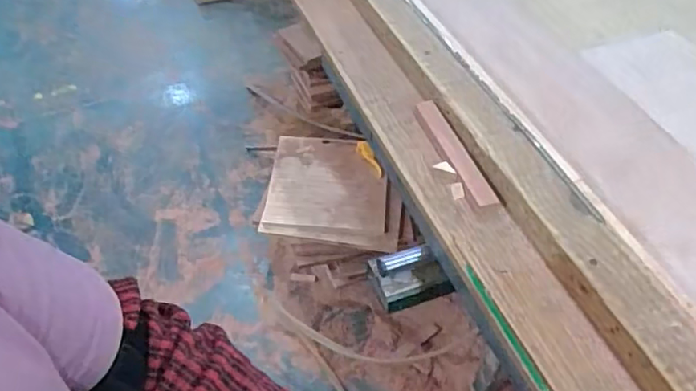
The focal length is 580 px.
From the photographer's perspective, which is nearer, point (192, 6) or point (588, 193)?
point (588, 193)

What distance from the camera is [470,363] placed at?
58.39 inches

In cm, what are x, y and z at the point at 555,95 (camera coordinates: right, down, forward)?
(37.7, -18.1, 107.9)

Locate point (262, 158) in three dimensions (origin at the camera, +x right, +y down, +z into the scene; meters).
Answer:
(-0.285, -0.123, 1.946)

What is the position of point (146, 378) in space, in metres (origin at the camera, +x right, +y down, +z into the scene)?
(-0.123, 0.112, 0.353)

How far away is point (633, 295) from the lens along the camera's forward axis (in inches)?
27.06

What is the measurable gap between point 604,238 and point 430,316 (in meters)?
0.897

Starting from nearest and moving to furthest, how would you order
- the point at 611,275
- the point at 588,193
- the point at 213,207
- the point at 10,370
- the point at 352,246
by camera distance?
the point at 10,370, the point at 611,275, the point at 588,193, the point at 352,246, the point at 213,207

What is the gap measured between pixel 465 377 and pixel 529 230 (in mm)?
770

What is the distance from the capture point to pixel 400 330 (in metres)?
1.573

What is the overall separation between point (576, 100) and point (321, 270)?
2.742ft

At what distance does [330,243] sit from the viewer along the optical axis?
1.484 meters

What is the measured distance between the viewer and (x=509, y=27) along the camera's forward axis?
1.307 metres

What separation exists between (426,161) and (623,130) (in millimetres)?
340

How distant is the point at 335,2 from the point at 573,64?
477mm

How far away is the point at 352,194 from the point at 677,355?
101.3cm

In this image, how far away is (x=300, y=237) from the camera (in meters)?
1.485

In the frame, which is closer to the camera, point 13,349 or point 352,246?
point 13,349

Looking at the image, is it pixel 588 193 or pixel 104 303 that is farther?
pixel 588 193

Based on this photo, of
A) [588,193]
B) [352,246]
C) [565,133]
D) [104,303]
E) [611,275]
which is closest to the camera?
[104,303]

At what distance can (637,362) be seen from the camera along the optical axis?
2.122 ft

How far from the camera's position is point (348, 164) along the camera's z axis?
1626 mm

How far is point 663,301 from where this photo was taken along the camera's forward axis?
681 millimetres
